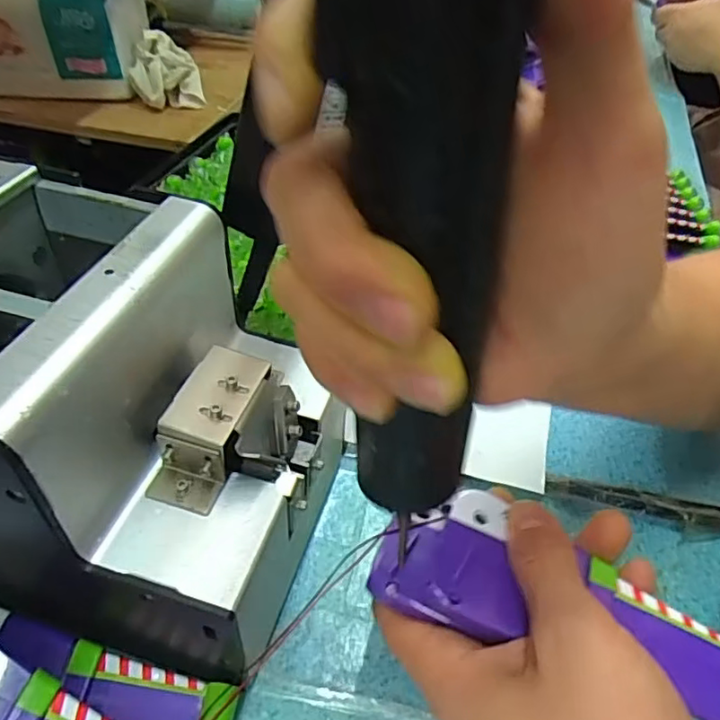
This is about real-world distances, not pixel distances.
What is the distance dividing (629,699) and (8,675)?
0.20 meters

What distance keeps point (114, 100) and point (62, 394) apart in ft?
1.47

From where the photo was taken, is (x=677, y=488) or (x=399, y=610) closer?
(x=399, y=610)

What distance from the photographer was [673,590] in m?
0.28

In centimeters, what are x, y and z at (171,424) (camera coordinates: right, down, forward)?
(-6.7, 2.3, 20.9)

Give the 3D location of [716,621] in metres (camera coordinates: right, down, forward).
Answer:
(0.165, 0.121, 0.273)

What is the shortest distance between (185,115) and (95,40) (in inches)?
3.36

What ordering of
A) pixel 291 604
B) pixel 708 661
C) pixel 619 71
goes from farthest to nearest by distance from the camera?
pixel 291 604, pixel 708 661, pixel 619 71

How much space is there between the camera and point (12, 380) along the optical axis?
6.47 inches

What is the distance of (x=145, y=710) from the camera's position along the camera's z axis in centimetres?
22.0

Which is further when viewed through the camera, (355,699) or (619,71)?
(355,699)

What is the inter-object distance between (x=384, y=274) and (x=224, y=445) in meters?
0.11

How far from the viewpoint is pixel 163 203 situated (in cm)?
23.7

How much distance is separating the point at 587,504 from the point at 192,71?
0.47m

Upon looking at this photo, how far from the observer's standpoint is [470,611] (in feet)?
0.66

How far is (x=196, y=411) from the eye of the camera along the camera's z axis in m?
0.21

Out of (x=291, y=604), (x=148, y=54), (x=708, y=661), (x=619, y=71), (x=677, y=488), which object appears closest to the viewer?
(x=619, y=71)

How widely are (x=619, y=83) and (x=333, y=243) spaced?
0.06 meters

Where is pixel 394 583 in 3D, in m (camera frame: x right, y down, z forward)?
(0.013, 0.082, 0.217)

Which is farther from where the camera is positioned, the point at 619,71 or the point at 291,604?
the point at 291,604

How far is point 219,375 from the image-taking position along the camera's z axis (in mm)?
227

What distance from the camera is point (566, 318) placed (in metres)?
0.14

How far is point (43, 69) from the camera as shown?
0.51 m
